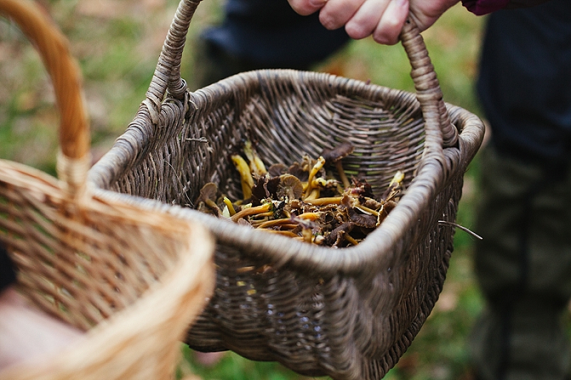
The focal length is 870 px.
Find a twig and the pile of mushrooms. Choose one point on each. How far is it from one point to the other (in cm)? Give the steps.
Twig: pixel (461, 228), depth ≈ 68.2 cm
Pile of mushrooms: pixel (303, 198), depth ≈ 75.1 cm
Gap in the image plane ≈ 12.5 cm
Depth gap = 75.1 − 68.2 = 6.9 cm
Straight-line distance = √(gap in the image plane² + depth gap²) = √(12.5² + 6.9²) = 14.3 cm
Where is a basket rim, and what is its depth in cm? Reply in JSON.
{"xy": [314, 252], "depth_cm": 55.9}
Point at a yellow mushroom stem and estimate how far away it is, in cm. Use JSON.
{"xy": [244, 175], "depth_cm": 77.6}
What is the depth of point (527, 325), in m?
1.035
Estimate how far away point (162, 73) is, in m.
0.678
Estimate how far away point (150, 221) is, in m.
0.546
